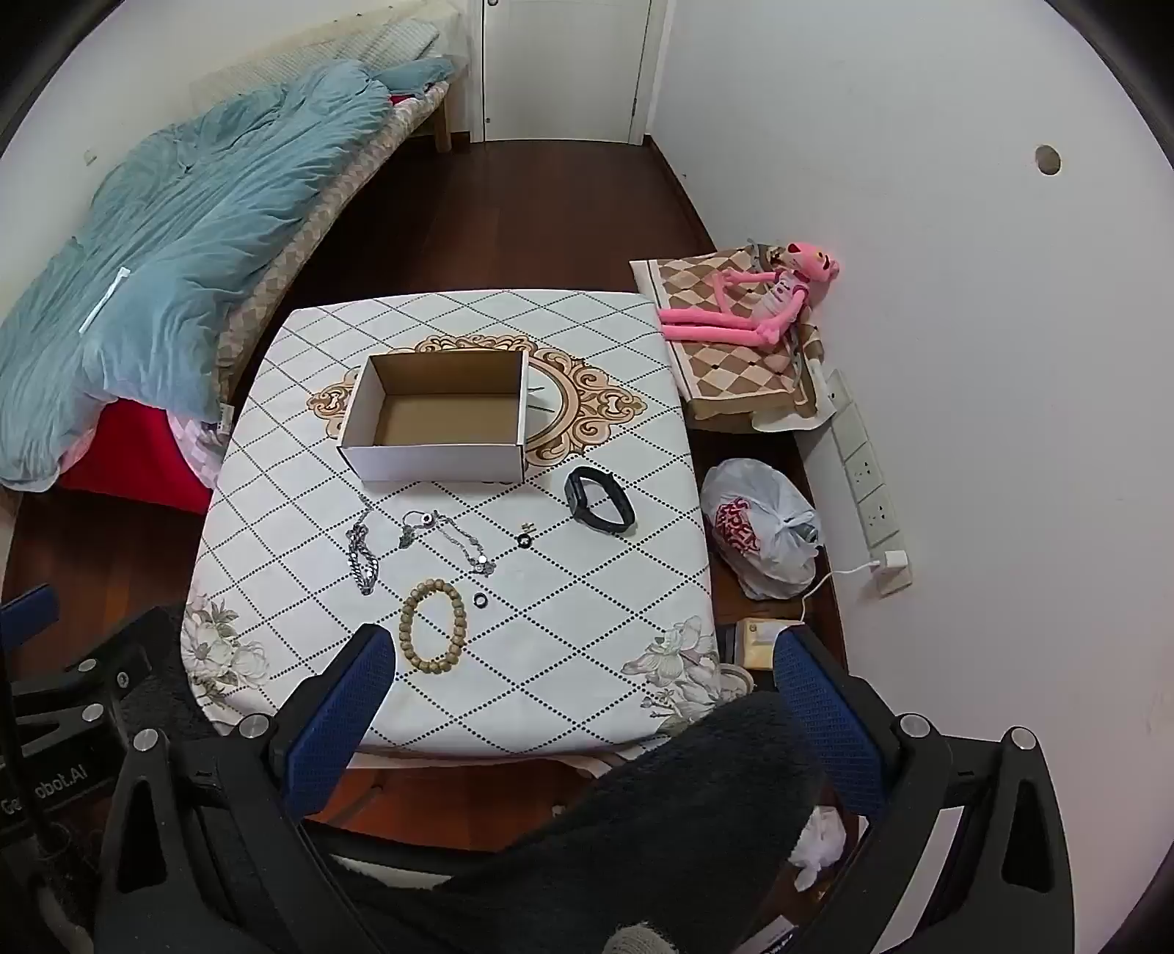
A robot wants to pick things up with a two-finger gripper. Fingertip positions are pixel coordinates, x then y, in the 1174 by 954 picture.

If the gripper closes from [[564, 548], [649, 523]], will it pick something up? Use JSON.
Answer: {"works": false, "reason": "slips"}

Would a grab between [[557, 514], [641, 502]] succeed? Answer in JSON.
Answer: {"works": true}

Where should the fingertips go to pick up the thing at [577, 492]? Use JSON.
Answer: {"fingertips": [[555, 491], [643, 514]]}

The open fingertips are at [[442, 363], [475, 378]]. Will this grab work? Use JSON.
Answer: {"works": false, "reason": "slips"}

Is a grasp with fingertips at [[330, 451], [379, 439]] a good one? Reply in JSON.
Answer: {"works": true}

